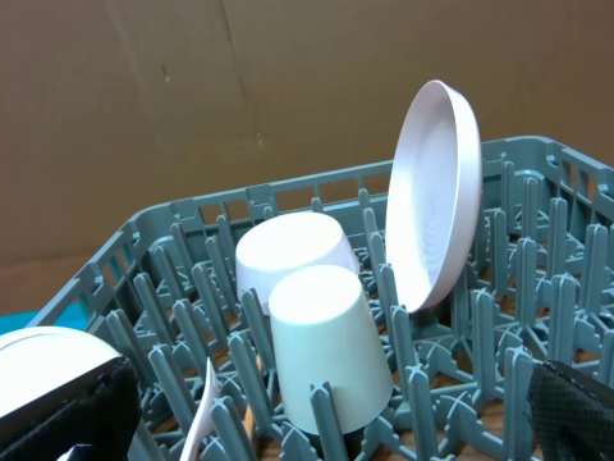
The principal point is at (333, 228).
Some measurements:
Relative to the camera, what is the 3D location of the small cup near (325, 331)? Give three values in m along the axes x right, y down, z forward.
(-0.005, 0.056, 0.228)

